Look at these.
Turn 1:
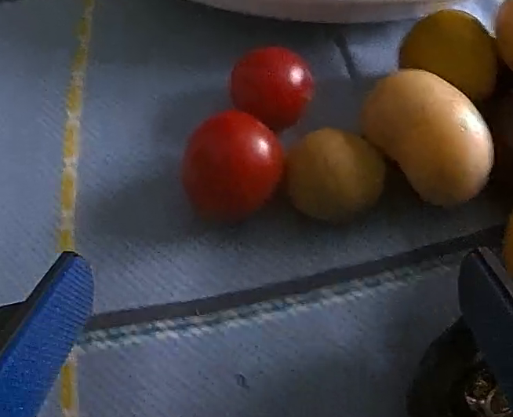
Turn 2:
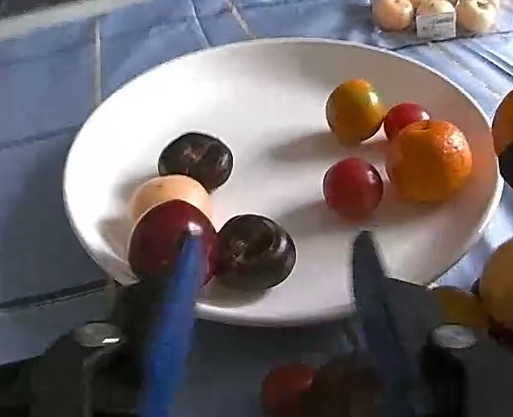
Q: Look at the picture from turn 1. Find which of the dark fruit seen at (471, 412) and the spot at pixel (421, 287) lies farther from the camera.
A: The spot at pixel (421, 287) is the farther one.
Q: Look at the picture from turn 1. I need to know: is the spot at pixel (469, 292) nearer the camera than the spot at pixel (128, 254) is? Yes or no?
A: yes
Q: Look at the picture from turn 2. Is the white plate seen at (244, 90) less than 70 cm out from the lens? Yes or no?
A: yes
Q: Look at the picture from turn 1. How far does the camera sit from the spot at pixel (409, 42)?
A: Close to 15.3 cm.
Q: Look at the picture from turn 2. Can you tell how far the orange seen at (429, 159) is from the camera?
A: That's 23.6 cm.
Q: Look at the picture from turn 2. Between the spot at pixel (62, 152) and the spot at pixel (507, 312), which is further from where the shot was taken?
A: The spot at pixel (62, 152) is further.
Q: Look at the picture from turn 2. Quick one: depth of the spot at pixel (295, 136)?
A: Close to 32.3 cm.
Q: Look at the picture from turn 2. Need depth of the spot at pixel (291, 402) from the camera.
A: Roughly 17.6 cm from the viewpoint.
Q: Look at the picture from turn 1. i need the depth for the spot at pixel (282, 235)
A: Maybe 14.5 cm.
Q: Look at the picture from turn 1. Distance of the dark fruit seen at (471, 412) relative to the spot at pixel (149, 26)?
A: Straight line: 18.3 cm.
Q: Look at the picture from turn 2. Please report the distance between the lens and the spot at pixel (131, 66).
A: Somewhere near 43.0 cm.
